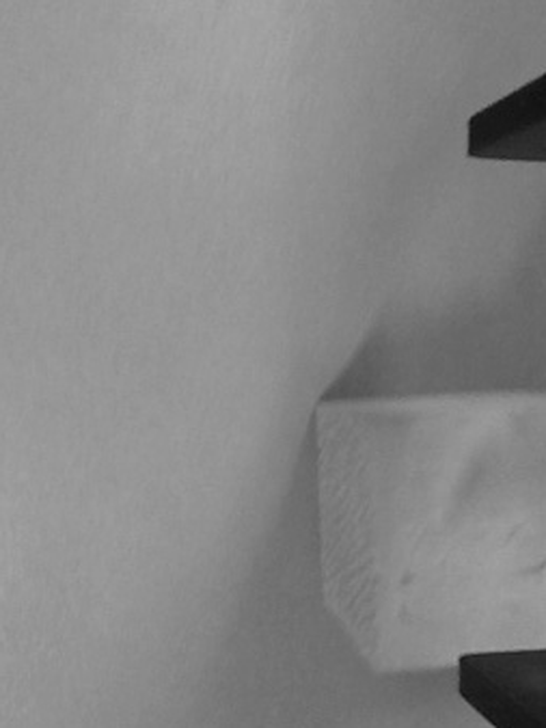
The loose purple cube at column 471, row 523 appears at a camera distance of 19.6 cm.
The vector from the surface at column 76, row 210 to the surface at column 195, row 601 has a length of 12.0 cm.
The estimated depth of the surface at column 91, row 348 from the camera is 24.2 cm.
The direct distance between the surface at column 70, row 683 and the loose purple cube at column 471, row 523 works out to 12.7 cm.
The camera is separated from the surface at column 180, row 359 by 24.6 cm.
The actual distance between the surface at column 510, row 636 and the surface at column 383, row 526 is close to 3.9 cm.
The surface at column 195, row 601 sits 24.7 cm from the camera.
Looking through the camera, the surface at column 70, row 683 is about 24.1 cm away.
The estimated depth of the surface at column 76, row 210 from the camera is 24.1 cm.
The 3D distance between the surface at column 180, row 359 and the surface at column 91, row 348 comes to 2.6 cm.
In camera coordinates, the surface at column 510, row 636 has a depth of 19.8 cm.
